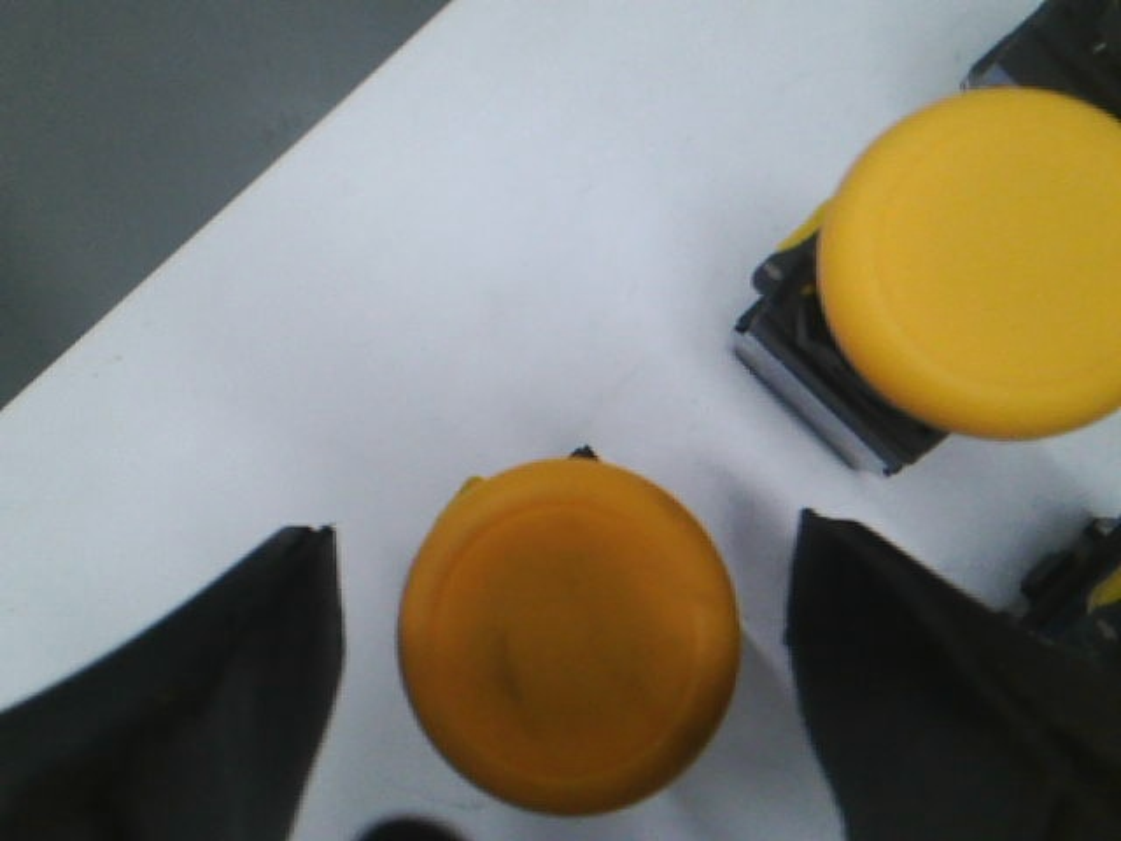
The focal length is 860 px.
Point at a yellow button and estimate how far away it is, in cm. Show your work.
Position in the image: (570, 633)
Endpoints: (482, 789), (655, 486)
Size in the image = √((655 − 482)² + (789 − 486)²) = 349 px
True size ≈ 3.8 cm
Distance = focal length × true size ÷ size in the image = 860 × 3.8 ÷ 349 = 9.4 cm
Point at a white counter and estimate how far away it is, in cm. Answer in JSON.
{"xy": [528, 263], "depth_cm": 17.4}
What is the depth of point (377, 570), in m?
0.169
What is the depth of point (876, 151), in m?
0.096
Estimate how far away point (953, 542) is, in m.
0.160
